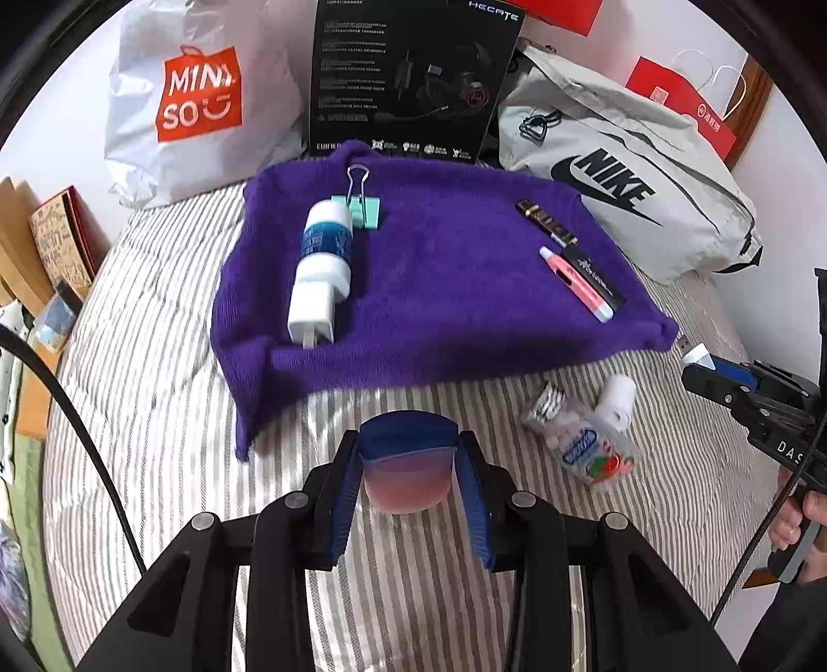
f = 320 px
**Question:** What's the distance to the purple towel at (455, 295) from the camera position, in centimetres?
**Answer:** 22.9 centimetres.

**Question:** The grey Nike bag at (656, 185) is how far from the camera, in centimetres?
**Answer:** 23.6 centimetres.

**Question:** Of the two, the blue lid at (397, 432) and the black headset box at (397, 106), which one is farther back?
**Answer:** The black headset box.

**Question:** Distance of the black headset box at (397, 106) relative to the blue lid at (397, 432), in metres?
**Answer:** 0.348 metres.

